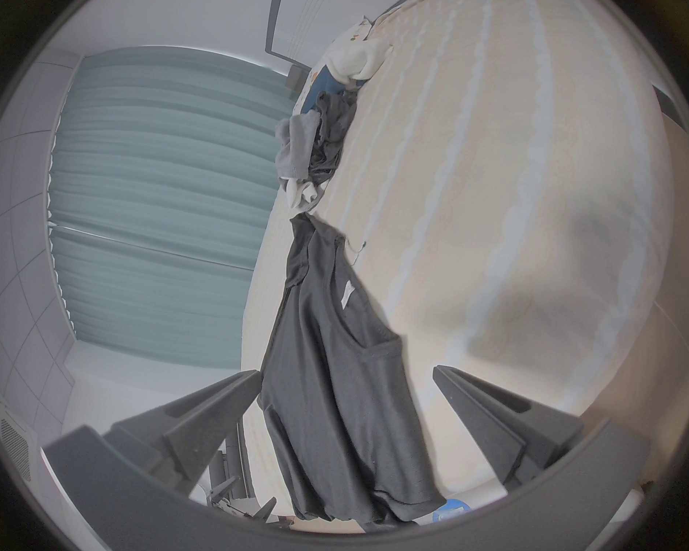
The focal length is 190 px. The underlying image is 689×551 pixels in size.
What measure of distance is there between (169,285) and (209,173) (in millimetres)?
1148

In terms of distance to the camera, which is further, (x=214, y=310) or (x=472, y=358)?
(x=214, y=310)

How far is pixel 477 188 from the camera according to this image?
0.118 metres

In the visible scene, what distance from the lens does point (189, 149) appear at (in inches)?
40.26

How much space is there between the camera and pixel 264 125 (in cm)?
117.8

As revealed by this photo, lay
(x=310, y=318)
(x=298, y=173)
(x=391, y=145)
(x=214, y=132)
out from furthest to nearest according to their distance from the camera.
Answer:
(x=214, y=132)
(x=298, y=173)
(x=310, y=318)
(x=391, y=145)

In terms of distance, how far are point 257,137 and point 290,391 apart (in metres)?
1.684

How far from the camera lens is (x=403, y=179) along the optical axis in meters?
0.190

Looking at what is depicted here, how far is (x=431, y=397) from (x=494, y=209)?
0.469 ft

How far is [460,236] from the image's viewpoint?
0.127m

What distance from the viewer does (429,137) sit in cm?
16.3

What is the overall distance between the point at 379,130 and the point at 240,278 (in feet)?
6.088

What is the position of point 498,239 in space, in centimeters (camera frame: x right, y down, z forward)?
(10.1, -2.4, 10.3)

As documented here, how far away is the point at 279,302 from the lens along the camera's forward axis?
0.516 metres

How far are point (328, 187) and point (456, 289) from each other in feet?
1.104

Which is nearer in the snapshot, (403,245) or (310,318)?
(403,245)

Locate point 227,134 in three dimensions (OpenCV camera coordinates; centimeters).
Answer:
(-89.4, -108.7, 110.1)

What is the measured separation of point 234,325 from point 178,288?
0.755 metres

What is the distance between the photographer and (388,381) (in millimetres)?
144

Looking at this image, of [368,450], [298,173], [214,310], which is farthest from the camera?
[214,310]

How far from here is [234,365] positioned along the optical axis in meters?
2.261

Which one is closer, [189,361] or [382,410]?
[382,410]

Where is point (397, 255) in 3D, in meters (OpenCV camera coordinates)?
(0.052, -0.020, 0.180)
